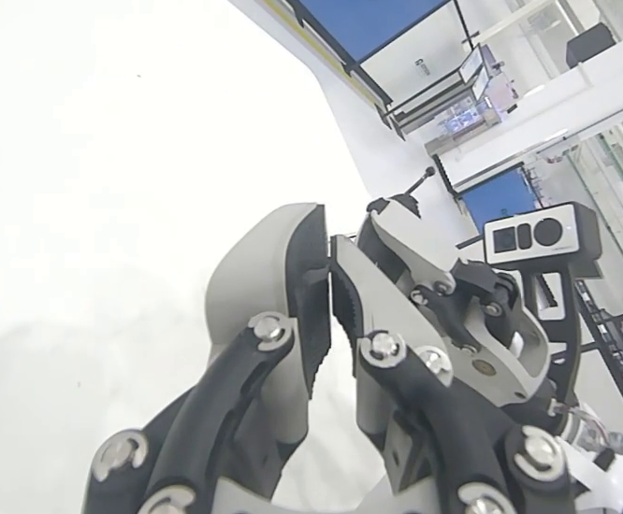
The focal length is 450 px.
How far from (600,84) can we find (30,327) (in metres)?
3.361

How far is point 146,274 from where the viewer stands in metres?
0.272

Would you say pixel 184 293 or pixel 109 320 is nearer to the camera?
pixel 109 320

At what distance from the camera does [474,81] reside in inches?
135.95

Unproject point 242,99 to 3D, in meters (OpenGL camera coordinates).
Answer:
(-0.077, 0.176, -0.478)

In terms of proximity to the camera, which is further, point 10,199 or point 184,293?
point 184,293

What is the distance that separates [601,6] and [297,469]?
4750mm

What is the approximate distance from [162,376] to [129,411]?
0.095 ft

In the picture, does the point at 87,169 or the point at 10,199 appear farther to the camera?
the point at 87,169

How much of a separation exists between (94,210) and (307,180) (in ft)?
1.030

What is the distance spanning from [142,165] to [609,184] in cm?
516.0

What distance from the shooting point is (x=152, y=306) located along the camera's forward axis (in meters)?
0.267

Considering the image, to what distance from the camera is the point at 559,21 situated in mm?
3801

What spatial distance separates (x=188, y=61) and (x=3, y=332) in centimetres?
31.2

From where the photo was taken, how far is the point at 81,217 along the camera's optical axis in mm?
248

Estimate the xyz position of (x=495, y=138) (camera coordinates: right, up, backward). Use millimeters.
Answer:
(1425, 914, -3287)

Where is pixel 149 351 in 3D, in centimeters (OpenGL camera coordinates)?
(-9.3, -5.4, -25.1)

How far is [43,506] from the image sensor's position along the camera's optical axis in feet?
0.584

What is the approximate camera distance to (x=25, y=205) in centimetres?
22.1

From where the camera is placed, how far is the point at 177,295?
0.285 m

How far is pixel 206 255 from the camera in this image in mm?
325
